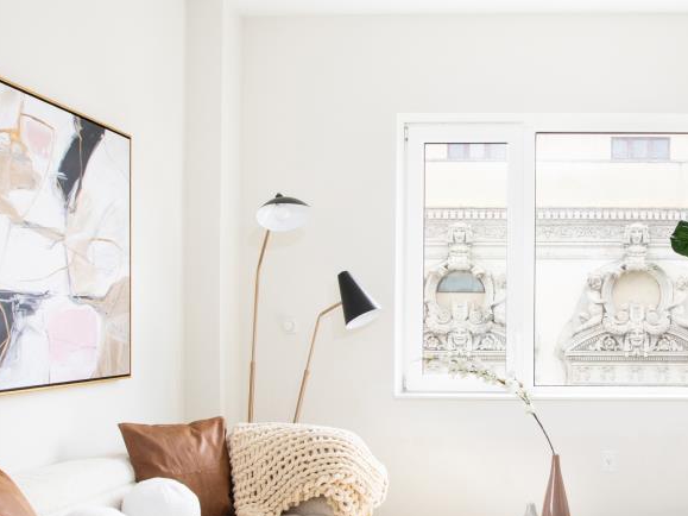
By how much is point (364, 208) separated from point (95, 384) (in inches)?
60.4

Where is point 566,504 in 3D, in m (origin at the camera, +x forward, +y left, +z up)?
(2.62, -0.68, -0.76)

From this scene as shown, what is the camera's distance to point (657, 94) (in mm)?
4256

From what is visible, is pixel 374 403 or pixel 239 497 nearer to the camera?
pixel 239 497

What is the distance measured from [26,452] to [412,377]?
191 cm

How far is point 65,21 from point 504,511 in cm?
279

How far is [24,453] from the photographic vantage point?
3185mm

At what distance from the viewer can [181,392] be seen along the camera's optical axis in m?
4.42

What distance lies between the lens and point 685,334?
14.0 feet

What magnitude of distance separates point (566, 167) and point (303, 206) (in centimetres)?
135

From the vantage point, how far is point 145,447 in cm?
347

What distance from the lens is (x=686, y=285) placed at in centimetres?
428

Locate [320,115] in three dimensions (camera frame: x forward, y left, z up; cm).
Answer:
(459, 9, 69)

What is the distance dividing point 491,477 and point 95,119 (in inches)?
92.0

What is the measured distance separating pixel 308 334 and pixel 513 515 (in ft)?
4.41

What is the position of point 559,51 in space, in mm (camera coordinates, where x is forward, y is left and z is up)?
(4361, -1065, 1007)

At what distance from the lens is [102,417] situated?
12.1 feet

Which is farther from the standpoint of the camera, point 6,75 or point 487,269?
point 487,269

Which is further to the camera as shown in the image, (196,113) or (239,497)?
(196,113)

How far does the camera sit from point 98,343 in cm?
361

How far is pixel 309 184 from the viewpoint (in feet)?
15.0
